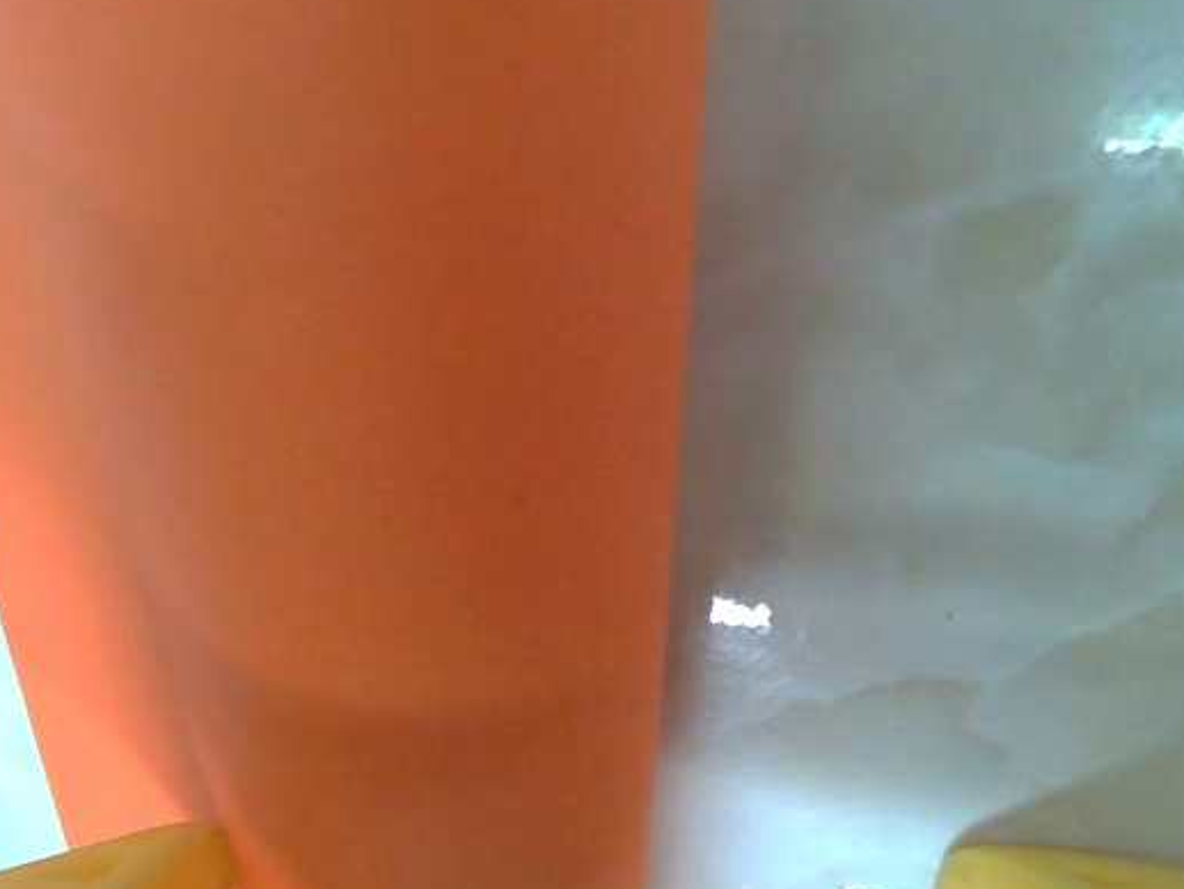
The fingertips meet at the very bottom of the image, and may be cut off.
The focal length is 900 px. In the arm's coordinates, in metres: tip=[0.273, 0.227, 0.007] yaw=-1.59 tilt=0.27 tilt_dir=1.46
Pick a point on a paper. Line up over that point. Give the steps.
Paper: at (346, 425)
Where the gripper would land: (602, 865)
Gap right in the picture ≈ -0.017 m
Gap up in the picture ≈ 0.050 m
Picture right, in the arm's axes = (cos(yaw), sin(yaw)) = (cos(-1.59), sin(-1.59)) = (-0.019, -1.000)
Picture up, in the arm's axes = (-sin(yaw), cos(yaw)) = (1.000, -0.019)
Move = gap right × picture right + gap up × picture up = -0.017 × (-0.019, -1.000) + 0.050 × (1.000, -0.019) = (0.050, 0.016) m
Goal = tip + move = (0.273, 0.227) + (0.050, 0.016) = (0.323, 0.243) m
Length of the move = √(0.050² + 0.016²) = 0.052 m
Lined up before the move (within 0.02 m)? 0.052 ≥ 0.02, so no
